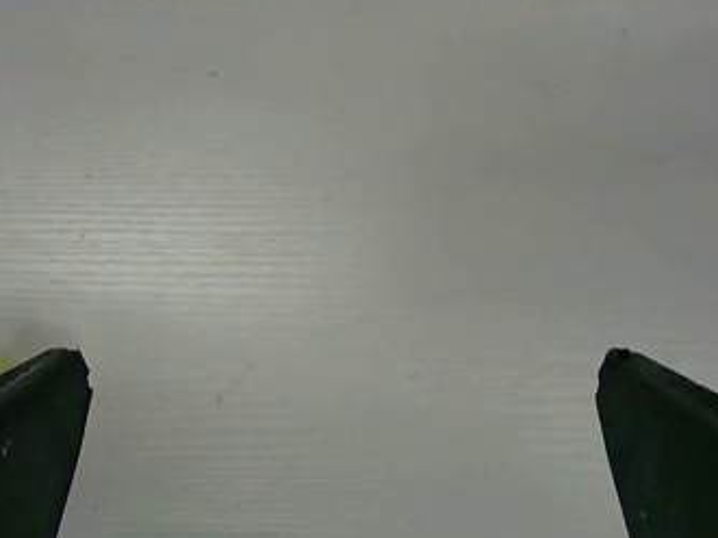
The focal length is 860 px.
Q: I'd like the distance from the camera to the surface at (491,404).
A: 31.4 cm
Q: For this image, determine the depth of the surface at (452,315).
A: 32.2 cm
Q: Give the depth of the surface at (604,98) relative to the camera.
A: 33.2 cm
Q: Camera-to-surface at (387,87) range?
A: 34.3 cm
